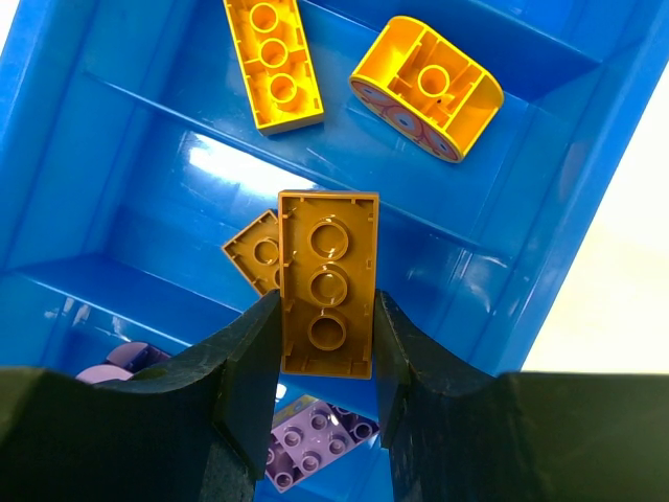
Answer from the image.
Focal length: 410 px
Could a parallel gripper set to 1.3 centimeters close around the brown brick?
No.

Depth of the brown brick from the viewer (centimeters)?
13.1 centimeters.

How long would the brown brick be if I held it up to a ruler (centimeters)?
6.1 centimeters.

